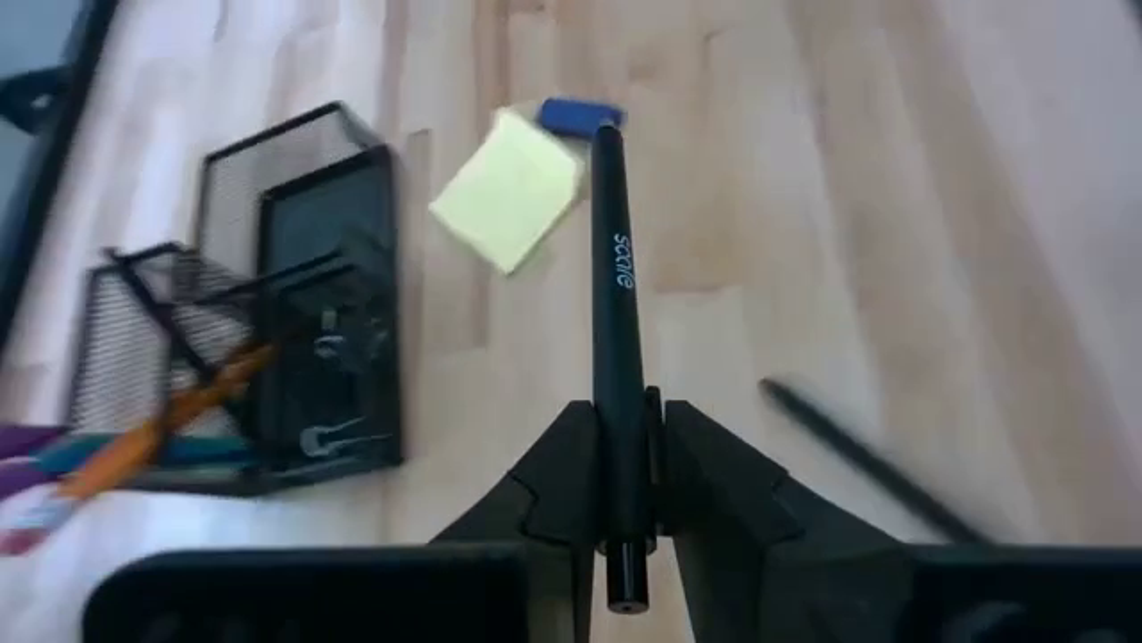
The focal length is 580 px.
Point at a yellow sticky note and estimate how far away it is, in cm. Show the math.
Position in the image: (502, 204)
Edges: (470, 243), (549, 135)
Size in pixels = sqrt((549 - 470)^2 + (243 - 135)^2) = 134 px
Real size: about 7.6 cm
Distance from the camera = focal length * real size / size in pixels = 580 * 7.6 / 134 = 32.9 cm
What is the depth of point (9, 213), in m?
0.46
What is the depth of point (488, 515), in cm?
6.5
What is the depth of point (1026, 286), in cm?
23.5
